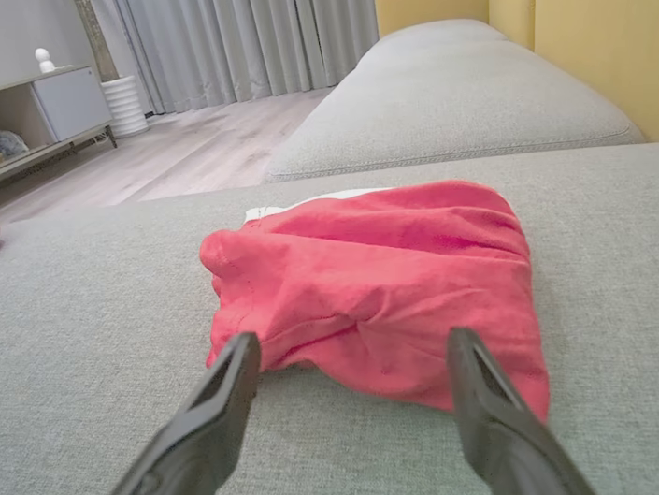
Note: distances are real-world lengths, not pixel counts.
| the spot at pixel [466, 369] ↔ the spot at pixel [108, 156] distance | 324 cm |
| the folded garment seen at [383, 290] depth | 18 cm |
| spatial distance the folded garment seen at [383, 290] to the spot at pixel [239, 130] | 287 cm |
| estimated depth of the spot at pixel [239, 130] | 290 cm |
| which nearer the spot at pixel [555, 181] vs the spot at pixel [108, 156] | The spot at pixel [555, 181] |
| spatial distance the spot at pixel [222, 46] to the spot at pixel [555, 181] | 395 cm |
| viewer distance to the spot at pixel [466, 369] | 9 cm |
